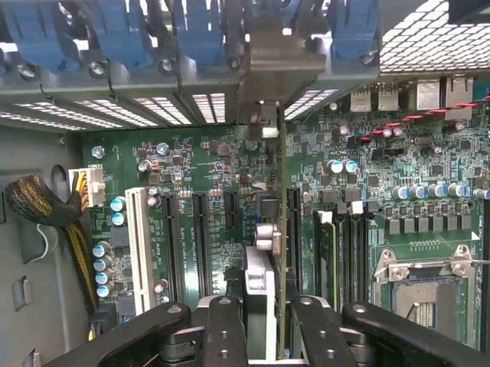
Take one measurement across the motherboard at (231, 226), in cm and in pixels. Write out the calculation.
Physical size: about 27.5 cm
Endpoints: (92, 226), (484, 226)
Size in the image = 484 - 92 = 392 px
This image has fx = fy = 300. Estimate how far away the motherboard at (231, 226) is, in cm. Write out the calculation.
Depth = focal length * physical size / size in the image = 300 * 27.5 / 392 = 21.0 cm
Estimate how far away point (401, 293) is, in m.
0.214
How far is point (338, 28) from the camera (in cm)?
7.9
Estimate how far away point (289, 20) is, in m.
0.085
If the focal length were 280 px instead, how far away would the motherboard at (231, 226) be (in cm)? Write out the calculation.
Depth = focal length * physical size / size in the image = 280 * 27.5 / 392 = 19.6 cm
